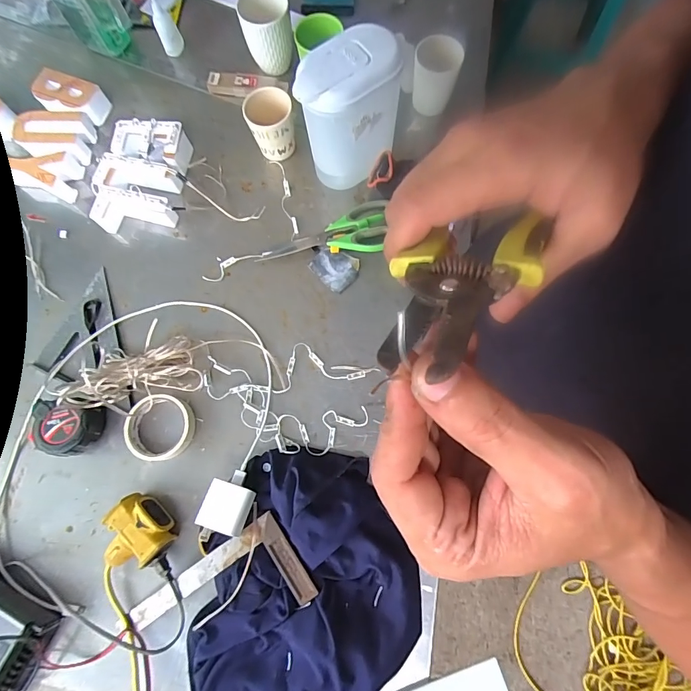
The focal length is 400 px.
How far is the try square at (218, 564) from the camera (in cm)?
49.7
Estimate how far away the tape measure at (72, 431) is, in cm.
55.6
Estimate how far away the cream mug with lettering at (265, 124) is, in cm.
64.8
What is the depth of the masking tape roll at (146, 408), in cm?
56.1
